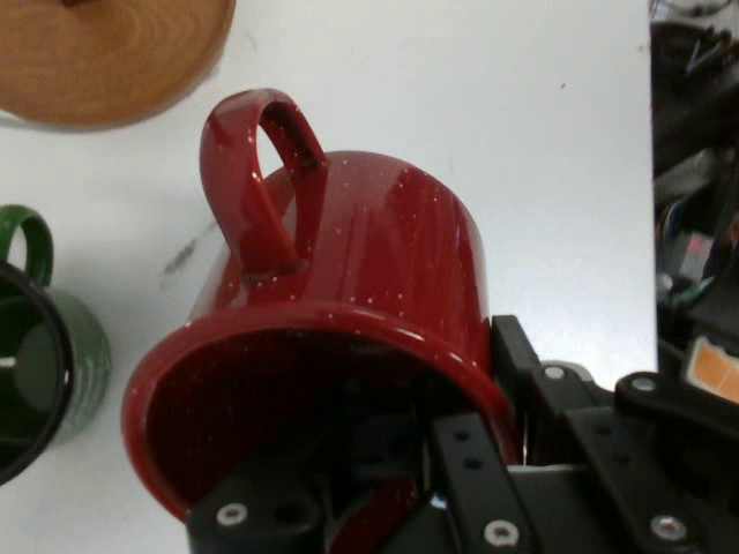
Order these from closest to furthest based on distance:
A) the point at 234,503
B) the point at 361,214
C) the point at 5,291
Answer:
1. the point at 234,503
2. the point at 361,214
3. the point at 5,291

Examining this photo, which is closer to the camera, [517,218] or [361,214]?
[361,214]

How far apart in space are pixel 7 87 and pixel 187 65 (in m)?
0.084

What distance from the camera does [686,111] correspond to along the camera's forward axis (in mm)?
787

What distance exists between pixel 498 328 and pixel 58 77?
0.261 meters

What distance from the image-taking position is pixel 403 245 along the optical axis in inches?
6.51

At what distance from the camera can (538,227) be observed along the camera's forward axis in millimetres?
367

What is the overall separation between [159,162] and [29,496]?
0.173m

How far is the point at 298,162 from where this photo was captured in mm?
199

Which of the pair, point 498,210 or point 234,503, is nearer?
point 234,503

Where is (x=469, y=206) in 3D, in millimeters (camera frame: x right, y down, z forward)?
(52, -37, 365)

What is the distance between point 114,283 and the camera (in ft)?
1.137

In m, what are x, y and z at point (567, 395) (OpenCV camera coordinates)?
(0.040, 0.024, 0.142)

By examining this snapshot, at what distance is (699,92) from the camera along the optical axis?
78.8cm

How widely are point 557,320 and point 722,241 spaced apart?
393 mm

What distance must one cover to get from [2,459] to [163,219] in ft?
0.431

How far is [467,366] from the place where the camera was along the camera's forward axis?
0.466 ft

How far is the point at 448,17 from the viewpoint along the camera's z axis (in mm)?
379

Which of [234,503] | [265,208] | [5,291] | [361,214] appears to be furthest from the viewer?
[5,291]

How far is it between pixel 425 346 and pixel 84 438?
25.6 cm

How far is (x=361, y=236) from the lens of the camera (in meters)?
0.162

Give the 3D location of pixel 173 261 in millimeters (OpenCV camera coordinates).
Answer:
(-98, -7, 350)

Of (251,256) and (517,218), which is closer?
(251,256)
